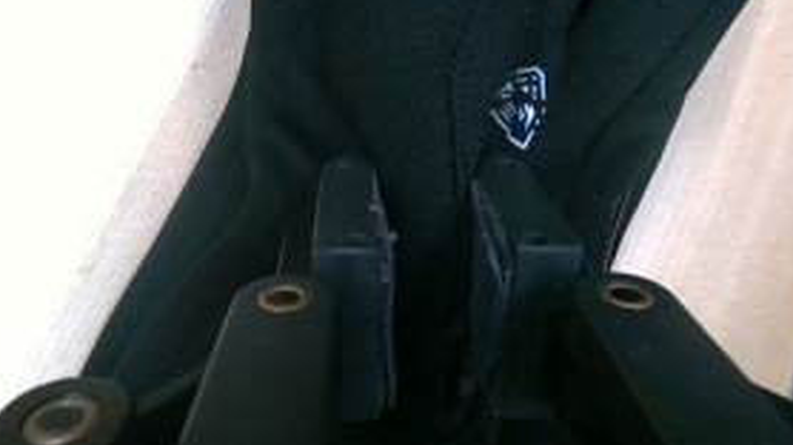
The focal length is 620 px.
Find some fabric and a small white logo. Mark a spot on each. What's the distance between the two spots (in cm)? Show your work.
Fabric: pixel (457, 12), depth ≈ 9.2 cm
Small white logo: pixel (517, 109), depth ≈ 10.2 cm
Gap across the image ≈ 1.7 cm
Depth gap = 10.2 - 9.2 = 1.0 cm
Total distance = √(gap across the image² + depth gap²) = √(1.7² + 1.0²) = 2.0 cm
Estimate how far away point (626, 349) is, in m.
0.066
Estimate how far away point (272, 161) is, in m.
0.111
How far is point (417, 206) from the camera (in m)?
0.101
